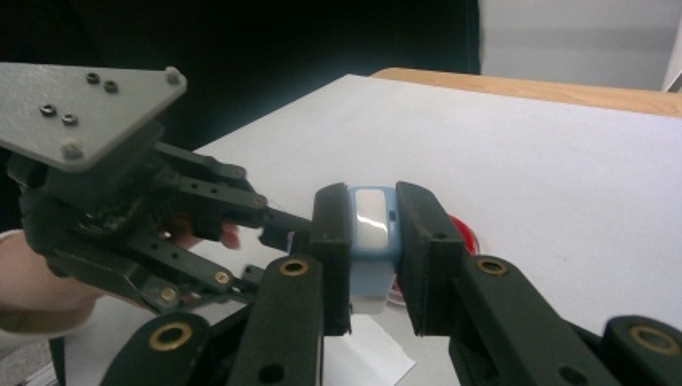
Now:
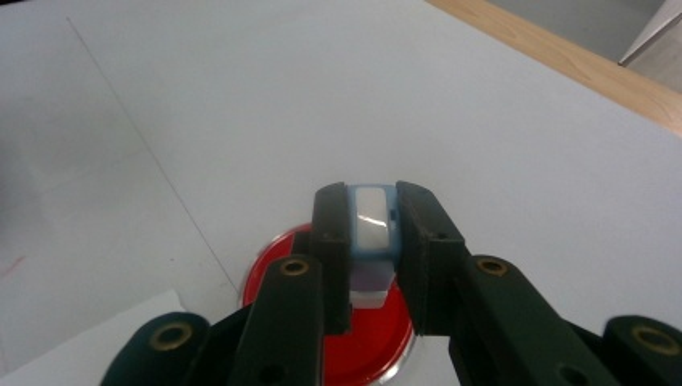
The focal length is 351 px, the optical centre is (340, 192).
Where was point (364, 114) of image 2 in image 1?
[415, 159]
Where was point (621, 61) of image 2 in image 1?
[661, 96]
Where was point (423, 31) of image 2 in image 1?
[445, 104]
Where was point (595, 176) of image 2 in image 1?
[596, 153]
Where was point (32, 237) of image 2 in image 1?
[228, 262]
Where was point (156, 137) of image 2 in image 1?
[284, 200]
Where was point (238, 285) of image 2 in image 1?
hidden
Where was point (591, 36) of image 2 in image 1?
[618, 84]
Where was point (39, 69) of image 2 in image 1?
hidden
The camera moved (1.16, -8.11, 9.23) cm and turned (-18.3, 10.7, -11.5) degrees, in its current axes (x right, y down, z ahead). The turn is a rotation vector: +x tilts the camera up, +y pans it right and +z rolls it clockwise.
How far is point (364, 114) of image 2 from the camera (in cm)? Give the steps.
In image 1: (415, 159)
Lens distortion: small
With the camera's turn undone = (415, 159) rotated by (18.3, -10.7, 11.5) degrees = (368, 51)
Disparity in y = 51 − 114 = -63 px
Pixels from centre = 51 − 192 = -141 px
Depth = (focal length × move down − pixels from centre × move ahead) ÷ disparity = (351 × (-8.11) − (-141) × 9.23) ÷ (-63) = (-2846.61 − (-1301.43)) ÷ (-63) = -1545.18 ÷ (-63) = 24.5 cm
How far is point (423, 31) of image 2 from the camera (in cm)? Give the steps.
In image 1: (445, 104)
Lens distortion: small
With the camera's turn undone = (445, 104) rotated by (18.3, -10.7, 11.5) degrees = (414, -3)
Disparity in y = -3 − 31 = -34 px
Pixels from centre = -3 − 192 = -195 px
Depth = (focal length × move down − pixels from centre × move ahead) ÷ disparity = (351 × (-8.11) − (-195) × 9.23) ÷ (-34) = (-2846.61 − (-1799.85)) ÷ (-34) = -1046.76 ÷ (-34) = 30.8 cm
